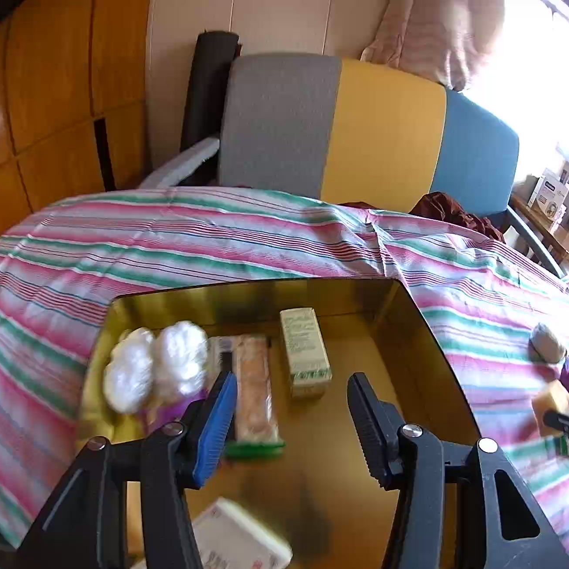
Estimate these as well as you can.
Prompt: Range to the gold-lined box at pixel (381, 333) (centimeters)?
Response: 27 cm.

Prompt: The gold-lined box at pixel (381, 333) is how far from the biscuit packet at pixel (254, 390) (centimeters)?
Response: 14 cm.

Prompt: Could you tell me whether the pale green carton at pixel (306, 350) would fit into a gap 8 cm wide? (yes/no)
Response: Yes.

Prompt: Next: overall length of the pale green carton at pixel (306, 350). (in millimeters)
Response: 78 mm.

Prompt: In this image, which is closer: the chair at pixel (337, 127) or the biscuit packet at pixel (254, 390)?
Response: The biscuit packet.

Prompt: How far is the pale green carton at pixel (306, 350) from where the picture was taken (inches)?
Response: 8 in.

